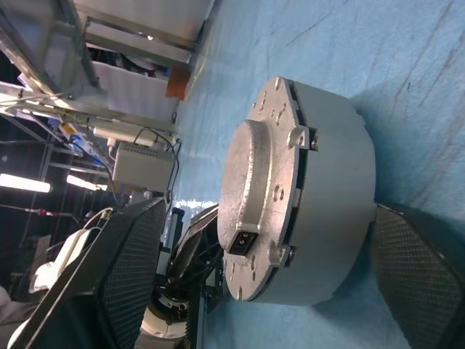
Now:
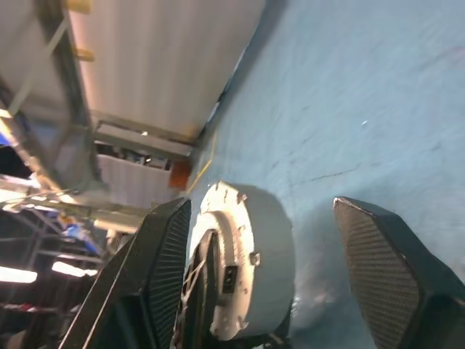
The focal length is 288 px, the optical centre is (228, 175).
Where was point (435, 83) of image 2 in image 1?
out of view
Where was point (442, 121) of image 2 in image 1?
out of view
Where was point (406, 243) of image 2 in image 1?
on the gripper
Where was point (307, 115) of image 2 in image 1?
out of view
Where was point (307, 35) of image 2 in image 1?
out of view
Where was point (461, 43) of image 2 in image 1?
out of view
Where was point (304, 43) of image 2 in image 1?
out of view
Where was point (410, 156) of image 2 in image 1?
out of view
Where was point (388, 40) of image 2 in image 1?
out of view
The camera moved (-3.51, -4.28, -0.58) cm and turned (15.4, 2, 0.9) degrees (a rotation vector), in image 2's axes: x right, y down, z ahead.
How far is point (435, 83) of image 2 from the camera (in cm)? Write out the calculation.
In image 1: out of view, so can't triangulate
Depth ≈ 15.0 cm
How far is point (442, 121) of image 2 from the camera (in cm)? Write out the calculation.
In image 1: out of view, so can't triangulate
Depth ≈ 14.2 cm
